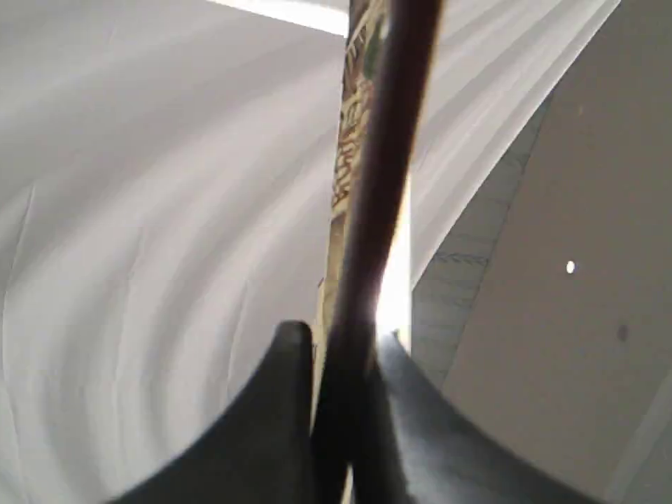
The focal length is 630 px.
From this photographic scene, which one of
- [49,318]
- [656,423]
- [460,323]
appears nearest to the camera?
[49,318]

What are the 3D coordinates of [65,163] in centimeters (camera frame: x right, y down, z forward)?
(-53.0, -17.3, 121.9)

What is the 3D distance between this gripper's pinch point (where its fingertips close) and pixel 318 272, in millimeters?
1331

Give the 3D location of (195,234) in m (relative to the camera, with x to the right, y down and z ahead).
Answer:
(-0.308, -0.038, 1.374)

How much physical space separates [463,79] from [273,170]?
1.419 ft

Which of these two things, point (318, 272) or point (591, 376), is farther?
point (591, 376)

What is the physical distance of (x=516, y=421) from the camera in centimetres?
425.0

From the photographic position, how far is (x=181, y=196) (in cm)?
132.3

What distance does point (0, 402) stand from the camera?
144.0 centimetres

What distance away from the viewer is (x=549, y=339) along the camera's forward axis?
161.40 inches

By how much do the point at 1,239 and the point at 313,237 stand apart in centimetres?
64.1

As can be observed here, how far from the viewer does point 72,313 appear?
138.3 cm

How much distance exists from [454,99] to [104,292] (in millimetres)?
855

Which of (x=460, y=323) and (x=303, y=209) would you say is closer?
(x=303, y=209)

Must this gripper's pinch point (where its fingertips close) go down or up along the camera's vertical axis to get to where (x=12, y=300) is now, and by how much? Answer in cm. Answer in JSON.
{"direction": "down", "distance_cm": 8.0}

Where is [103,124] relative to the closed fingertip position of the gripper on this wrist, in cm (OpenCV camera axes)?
(-44.8, -27.0, 107.9)

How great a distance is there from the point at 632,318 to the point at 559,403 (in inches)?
29.51

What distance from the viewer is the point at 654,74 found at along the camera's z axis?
3491mm

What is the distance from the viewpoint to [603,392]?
3.684m

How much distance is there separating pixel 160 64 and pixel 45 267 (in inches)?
19.41

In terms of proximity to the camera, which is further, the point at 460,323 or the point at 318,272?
the point at 460,323

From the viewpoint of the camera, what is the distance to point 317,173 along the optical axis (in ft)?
4.406

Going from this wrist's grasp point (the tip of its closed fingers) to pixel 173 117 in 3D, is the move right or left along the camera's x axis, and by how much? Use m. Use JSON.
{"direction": "left", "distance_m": 0.321}

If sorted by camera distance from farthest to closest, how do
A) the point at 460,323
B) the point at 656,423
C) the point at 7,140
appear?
the point at 460,323, the point at 656,423, the point at 7,140

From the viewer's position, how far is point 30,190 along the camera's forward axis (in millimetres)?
1227

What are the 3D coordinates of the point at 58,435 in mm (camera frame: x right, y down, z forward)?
(-665, 439, 1533)

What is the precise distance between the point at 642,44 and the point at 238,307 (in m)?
3.166
